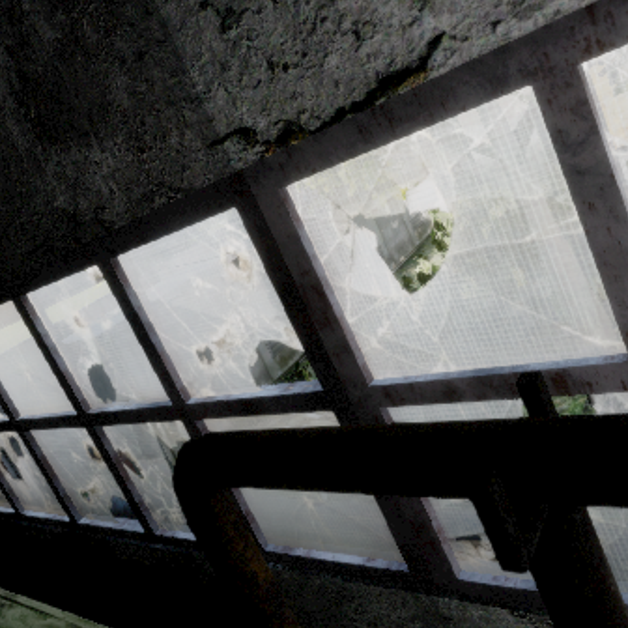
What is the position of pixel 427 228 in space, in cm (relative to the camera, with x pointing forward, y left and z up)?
(2264, -423, 333)

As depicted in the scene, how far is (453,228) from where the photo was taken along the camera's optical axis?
2224cm

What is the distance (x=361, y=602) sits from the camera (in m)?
3.80

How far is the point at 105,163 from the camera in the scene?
125 inches

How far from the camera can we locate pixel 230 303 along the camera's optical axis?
1460cm

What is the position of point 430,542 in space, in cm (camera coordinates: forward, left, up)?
(326, -61, -119)

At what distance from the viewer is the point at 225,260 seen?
14545mm

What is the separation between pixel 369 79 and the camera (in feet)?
7.13

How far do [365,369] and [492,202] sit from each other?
68.7ft

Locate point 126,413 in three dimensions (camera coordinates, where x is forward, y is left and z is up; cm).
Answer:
(441, 139, -71)

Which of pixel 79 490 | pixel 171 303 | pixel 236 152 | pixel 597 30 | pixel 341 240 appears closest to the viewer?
pixel 597 30

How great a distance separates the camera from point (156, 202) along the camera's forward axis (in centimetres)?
310

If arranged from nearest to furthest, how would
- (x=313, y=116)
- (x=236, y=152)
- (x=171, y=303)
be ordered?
(x=313, y=116)
(x=236, y=152)
(x=171, y=303)

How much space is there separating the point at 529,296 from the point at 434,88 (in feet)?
40.5

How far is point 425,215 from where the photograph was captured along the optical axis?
2269 cm

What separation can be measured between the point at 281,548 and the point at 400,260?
17.4 metres

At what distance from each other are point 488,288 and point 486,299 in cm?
74

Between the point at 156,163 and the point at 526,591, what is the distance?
110 inches

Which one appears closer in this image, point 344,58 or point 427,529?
point 344,58

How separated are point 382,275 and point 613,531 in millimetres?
15011

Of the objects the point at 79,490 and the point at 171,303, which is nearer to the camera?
the point at 171,303

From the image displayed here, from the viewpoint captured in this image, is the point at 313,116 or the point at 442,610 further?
the point at 442,610

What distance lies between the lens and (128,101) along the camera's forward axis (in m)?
2.87
